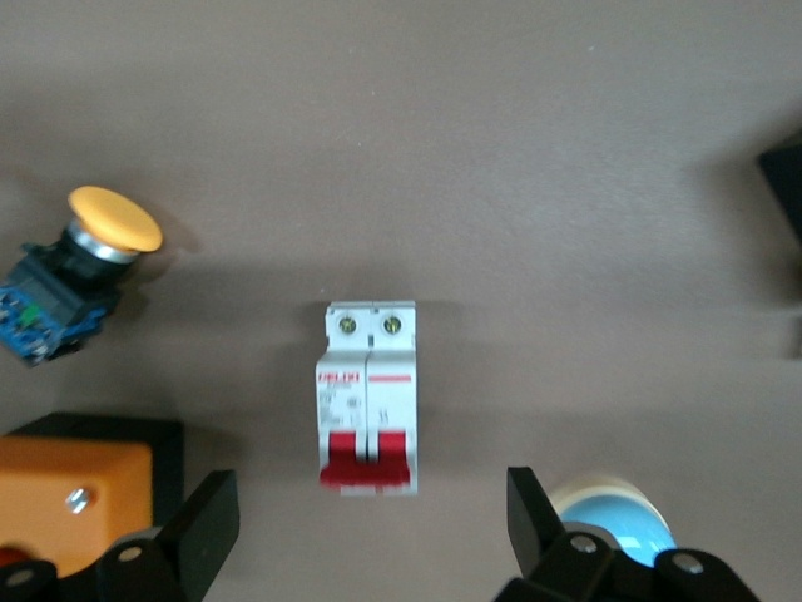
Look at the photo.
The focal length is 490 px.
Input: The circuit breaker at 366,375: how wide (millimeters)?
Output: Around 35 millimeters
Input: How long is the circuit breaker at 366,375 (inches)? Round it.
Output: Around 3 inches
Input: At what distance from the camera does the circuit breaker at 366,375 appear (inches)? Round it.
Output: Around 7 inches
